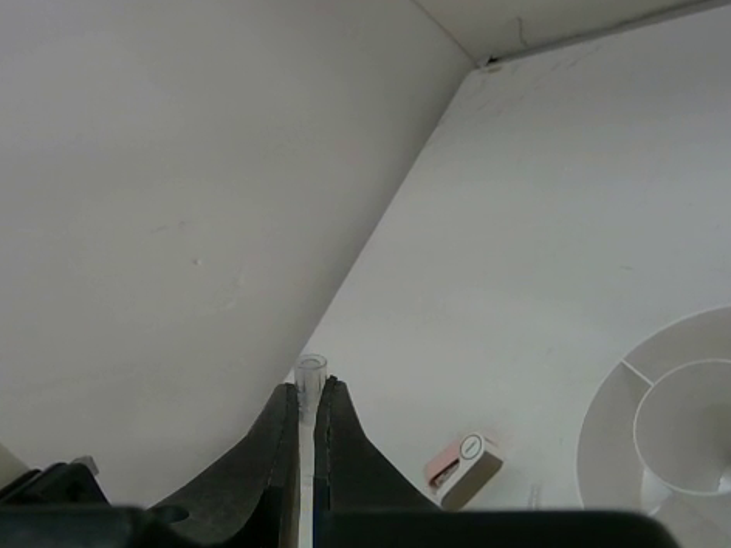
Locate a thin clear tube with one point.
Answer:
(310, 366)

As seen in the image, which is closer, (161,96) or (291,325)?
(161,96)

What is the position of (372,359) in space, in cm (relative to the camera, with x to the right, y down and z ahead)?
(0.7, 9.4, 66.4)

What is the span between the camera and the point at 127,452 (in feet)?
2.385

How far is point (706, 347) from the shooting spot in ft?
1.060

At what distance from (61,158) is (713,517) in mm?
673

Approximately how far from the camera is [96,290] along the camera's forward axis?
0.694 meters

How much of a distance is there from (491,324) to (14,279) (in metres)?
0.511

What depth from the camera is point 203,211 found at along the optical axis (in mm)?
744

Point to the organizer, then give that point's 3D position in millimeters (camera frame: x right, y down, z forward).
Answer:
[722,452], at (176, 88, 302)

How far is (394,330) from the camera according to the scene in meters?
0.664

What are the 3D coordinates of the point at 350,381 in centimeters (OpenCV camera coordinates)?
(-1.7, 11.9, 67.1)

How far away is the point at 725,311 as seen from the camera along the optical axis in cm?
30.9

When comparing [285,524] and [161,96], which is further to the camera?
[161,96]

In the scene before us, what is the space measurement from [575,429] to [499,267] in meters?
0.196

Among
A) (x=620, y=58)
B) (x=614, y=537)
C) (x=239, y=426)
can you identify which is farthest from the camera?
(x=239, y=426)

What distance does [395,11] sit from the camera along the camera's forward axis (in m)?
0.838

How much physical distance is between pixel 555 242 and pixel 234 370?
43.3 centimetres

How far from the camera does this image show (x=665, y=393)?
0.931ft
